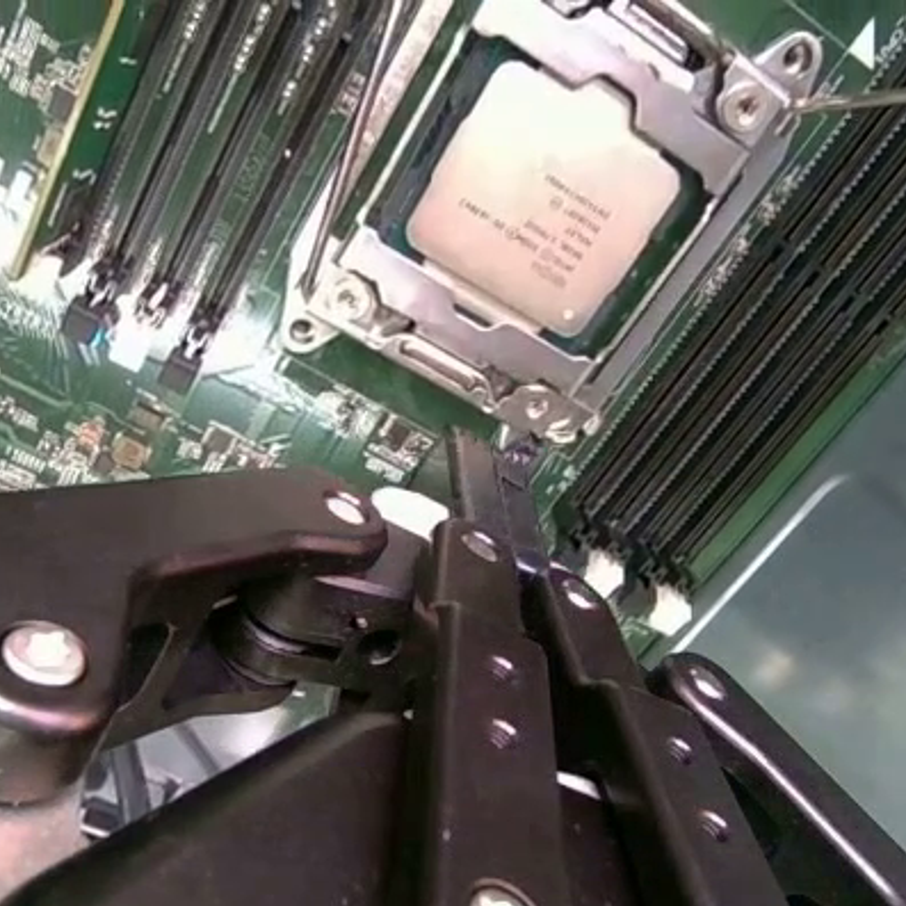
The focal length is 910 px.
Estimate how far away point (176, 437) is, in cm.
20.5
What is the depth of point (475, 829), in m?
0.069
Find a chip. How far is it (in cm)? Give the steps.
Position in the image: (546, 199)
Opposite edges: (486, 294), (610, 92)
Apparent size = sqrt((610 - 486)**2 + (294 - 92)**2) = 237 px
True size ~ 4.3 cm
Distance from the camera = focal length * true size / apparent size = 910 * 4.3 / 237 = 16.5 cm
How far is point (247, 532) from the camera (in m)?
0.098
